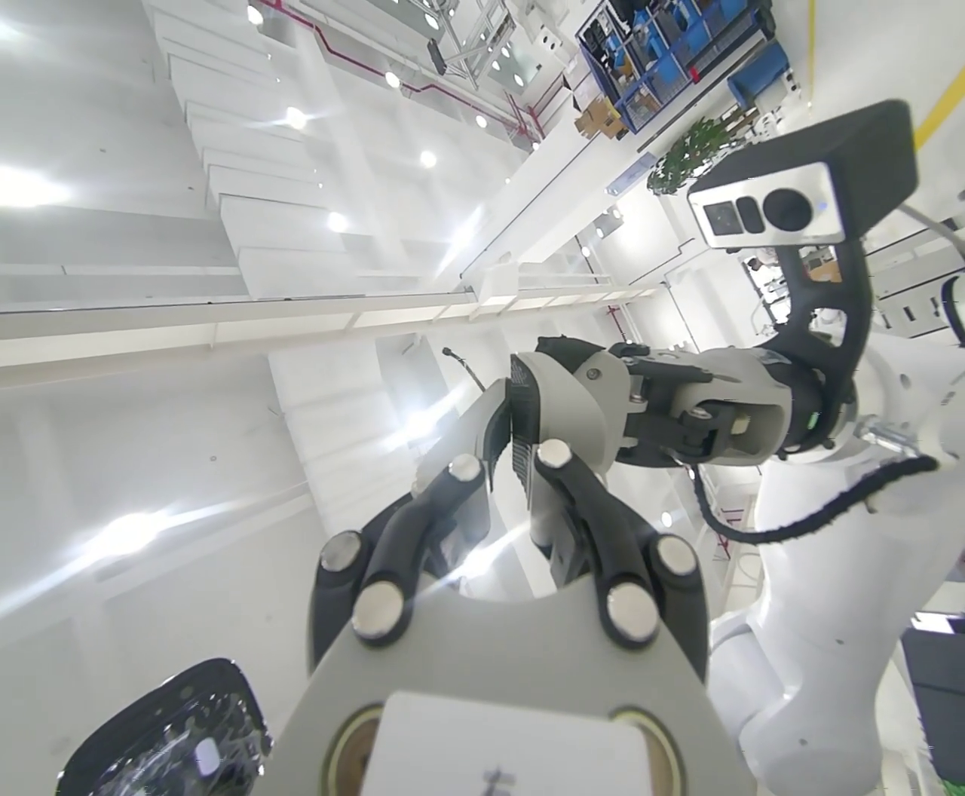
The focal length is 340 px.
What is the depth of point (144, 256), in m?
3.349
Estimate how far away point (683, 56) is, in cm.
381.1
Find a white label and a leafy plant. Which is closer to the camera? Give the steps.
White label: at (433, 745), depth ≈ 4.5 cm
Leafy plant: at (709, 136), depth ≈ 454.0 cm
Compare the depths: 4.5 < 454.0
Closer: white label
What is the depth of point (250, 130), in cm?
382.0
